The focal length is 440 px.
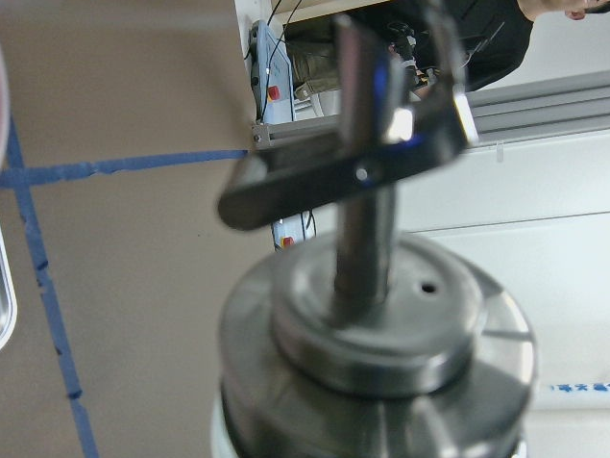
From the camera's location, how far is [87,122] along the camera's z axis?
0.295 m

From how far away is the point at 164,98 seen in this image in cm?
39.4

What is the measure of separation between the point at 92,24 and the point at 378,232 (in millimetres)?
298

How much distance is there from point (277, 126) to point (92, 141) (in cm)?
31.2

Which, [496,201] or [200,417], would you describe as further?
[496,201]

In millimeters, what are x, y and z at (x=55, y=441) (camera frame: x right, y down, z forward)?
(-137, 116, 242)

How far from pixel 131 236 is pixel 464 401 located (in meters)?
0.282

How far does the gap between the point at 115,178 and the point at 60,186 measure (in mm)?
54

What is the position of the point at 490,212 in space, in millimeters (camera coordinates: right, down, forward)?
(975, -89, 2334)

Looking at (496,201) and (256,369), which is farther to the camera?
(496,201)

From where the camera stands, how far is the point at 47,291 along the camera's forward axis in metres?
0.249

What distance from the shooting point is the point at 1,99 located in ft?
0.765

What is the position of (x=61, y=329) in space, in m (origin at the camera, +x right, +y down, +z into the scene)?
(-0.140, 0.058, 0.255)

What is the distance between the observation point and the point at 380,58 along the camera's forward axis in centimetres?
9.4

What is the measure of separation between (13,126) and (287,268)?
0.198 m

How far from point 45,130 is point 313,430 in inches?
9.68

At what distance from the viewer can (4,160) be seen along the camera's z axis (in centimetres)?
23.1

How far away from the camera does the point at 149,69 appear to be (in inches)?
14.76

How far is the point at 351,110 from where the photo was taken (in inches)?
3.93

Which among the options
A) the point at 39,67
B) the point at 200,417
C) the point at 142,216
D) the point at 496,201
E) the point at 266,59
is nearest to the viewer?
the point at 39,67

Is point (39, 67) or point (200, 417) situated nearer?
point (39, 67)

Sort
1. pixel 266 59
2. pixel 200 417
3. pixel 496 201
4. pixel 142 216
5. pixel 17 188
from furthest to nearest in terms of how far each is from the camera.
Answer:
1. pixel 496 201
2. pixel 266 59
3. pixel 200 417
4. pixel 142 216
5. pixel 17 188

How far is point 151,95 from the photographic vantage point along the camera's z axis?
14.71 inches
